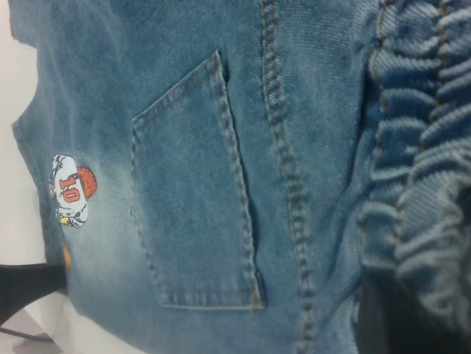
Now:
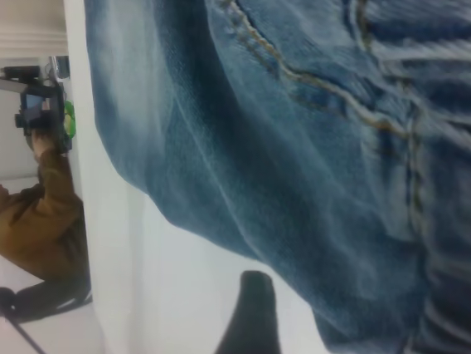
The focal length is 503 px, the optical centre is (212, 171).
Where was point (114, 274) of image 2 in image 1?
[19, 213]
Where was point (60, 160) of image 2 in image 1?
out of view
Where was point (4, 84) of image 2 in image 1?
out of view
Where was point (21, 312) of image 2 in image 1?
out of view
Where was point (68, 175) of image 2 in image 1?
out of view
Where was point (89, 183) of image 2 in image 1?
out of view
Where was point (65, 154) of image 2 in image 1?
out of view
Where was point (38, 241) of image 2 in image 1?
out of view
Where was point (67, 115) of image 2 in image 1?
out of view
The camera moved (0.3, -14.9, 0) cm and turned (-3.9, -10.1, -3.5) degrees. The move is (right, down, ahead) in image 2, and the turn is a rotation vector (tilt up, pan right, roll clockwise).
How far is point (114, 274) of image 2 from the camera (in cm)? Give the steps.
Match in image 1: (19, 213)
Lens distortion: small
With the camera's turn undone = (19, 213) rotated by (3.9, 10.1, 3.5) degrees = (115, 169)
Parallax in y = 169 - 274 = -105 px
Pixels from centre = 169 - 171 = -2 px
Depth = (focal length * move down - pixels from centre * move ahead) / parallax = (503 * (-14.9) - (-2) * 0) / (-105) = (-7494.7 - 0) / (-105) = -7494.7 / (-105) = 71.4 cm
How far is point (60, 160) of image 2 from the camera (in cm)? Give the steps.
Match in image 1: out of view, so can't triangulate
Depth ≈ 218.3 cm
